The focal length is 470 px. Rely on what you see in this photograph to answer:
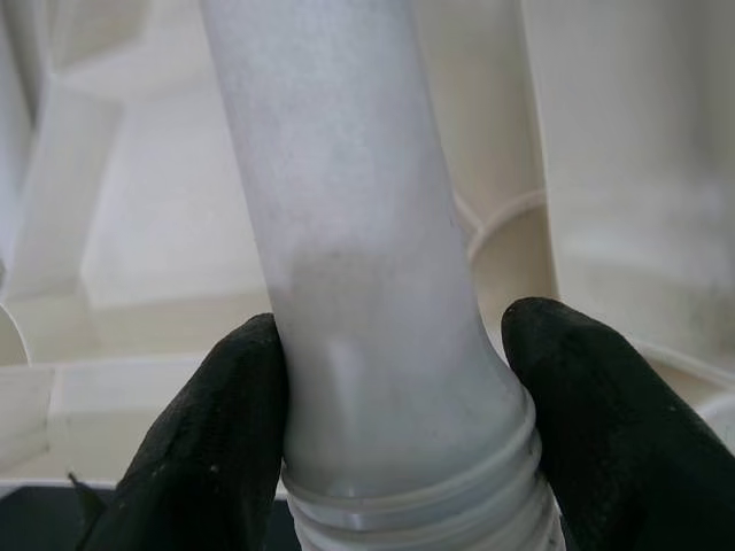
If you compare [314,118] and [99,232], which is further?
[99,232]

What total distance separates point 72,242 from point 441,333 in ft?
0.85

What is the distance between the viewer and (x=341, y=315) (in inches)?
2.99

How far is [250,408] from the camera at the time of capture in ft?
0.23

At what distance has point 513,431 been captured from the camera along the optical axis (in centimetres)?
7.4

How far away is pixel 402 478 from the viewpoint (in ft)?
0.23

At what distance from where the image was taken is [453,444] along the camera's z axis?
72mm

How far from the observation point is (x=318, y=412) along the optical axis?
0.08m

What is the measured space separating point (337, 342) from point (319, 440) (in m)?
0.02

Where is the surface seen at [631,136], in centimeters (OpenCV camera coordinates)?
(9.1, -4.9, 16.3)

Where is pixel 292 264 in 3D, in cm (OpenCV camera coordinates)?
(-1.3, -0.2, 7.8)

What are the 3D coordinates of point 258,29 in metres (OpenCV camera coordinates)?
(-0.018, -0.039, 0.074)

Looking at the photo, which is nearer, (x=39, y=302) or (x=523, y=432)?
(x=523, y=432)

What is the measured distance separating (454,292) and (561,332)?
0.02m

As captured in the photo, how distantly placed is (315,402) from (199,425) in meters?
0.02

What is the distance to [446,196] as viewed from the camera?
0.08 meters

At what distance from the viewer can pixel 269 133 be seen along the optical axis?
7.6 cm

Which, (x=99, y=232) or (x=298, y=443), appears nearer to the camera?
(x=298, y=443)

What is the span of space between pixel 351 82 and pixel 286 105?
0.036 feet

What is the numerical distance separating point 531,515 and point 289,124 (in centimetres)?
7.3

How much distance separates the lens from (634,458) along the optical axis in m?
0.06
